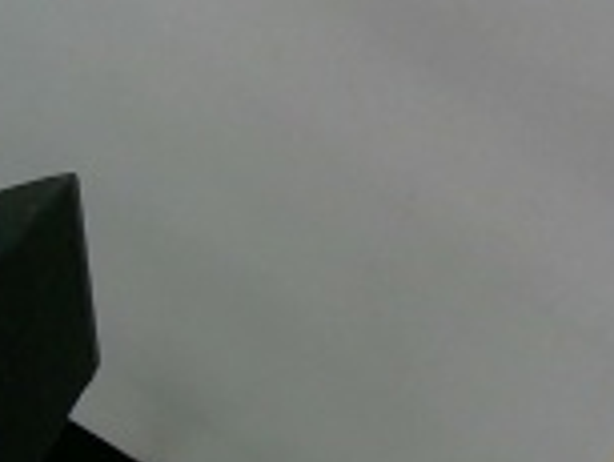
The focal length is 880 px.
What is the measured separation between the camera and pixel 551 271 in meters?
0.290

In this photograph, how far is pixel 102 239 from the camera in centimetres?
30.4

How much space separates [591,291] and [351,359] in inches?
3.34

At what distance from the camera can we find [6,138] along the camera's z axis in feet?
0.991

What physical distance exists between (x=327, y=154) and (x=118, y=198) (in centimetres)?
7.2

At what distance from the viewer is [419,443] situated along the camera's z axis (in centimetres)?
30.5

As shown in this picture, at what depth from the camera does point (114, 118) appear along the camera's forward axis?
0.296 m

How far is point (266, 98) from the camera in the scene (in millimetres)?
289

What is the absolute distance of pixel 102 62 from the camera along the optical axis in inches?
11.55

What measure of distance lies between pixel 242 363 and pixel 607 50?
0.530 feet

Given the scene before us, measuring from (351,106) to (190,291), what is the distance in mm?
83

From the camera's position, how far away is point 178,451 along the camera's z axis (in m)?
0.315

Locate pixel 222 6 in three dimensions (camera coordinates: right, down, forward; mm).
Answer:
(-27, -74, 285)

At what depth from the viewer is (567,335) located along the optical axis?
293 millimetres

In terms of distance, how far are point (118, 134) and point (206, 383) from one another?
0.090 meters

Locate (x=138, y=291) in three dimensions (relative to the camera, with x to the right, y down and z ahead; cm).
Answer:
(-5.6, 2.0, 30.6)

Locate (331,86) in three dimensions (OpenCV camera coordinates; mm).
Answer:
(9, -48, 286)

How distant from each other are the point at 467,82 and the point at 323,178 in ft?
0.189
